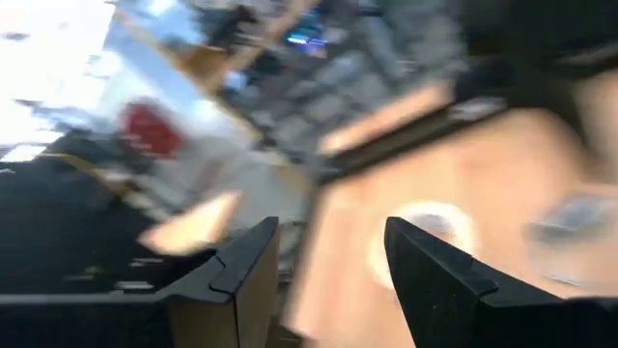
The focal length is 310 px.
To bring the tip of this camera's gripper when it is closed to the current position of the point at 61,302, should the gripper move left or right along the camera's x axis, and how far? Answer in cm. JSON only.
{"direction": "left", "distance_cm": 3.8}

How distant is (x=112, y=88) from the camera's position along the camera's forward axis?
328.6 cm

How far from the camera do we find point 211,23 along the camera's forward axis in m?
2.089

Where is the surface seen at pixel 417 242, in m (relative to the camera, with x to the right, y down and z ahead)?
(0.029, 0.018, 0.084)

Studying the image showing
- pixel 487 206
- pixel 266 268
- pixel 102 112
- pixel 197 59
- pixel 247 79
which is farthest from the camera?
pixel 102 112

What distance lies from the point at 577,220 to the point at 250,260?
341 mm

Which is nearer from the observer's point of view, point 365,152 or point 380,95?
point 365,152

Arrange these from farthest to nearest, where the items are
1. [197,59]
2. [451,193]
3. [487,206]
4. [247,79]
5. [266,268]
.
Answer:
[247,79]
[197,59]
[451,193]
[487,206]
[266,268]

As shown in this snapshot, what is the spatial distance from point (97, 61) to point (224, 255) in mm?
3963

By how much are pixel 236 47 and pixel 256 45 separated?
0.546 ft

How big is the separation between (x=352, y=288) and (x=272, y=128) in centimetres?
259.3

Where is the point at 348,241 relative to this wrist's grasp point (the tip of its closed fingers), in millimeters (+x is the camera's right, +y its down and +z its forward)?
(47, 81, 381)

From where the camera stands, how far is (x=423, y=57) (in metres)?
2.481

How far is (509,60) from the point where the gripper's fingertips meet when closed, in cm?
18.2

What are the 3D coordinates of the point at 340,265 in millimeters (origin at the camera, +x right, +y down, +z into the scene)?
(43, 132, 467)

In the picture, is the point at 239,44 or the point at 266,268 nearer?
the point at 266,268

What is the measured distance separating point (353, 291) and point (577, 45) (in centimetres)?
34.4

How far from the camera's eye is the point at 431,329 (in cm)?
7.8

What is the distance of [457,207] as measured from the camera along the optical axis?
0.387 m

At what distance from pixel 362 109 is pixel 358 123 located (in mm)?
2128

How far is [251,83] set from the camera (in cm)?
259.0

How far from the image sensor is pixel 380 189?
0.516 m

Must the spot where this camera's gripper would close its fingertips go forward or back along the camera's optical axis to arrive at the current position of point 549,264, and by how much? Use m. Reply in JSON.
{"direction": "forward", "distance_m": 0.172}

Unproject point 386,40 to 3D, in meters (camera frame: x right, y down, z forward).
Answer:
(0.510, -0.926, 2.109)

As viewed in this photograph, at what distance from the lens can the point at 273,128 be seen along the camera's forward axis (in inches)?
114.53

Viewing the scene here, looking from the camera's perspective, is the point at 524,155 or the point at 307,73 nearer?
the point at 524,155

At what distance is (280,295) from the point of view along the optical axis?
0.487 metres
